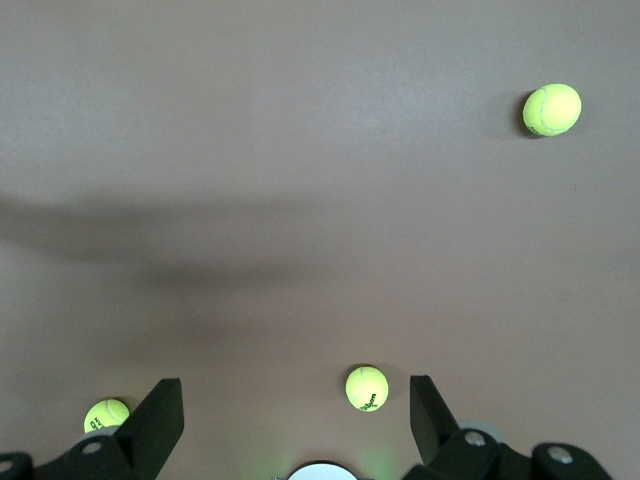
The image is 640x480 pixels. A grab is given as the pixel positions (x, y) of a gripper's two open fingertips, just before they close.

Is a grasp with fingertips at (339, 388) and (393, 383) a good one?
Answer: Yes

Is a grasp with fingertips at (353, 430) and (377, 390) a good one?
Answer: No

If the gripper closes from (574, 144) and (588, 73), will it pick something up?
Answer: No

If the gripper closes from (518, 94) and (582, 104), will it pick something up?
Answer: Yes

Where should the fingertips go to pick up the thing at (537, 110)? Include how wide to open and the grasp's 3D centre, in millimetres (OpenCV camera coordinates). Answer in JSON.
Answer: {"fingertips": [[547, 78], [548, 143]], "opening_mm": 84, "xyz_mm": [302, -174, 514]}

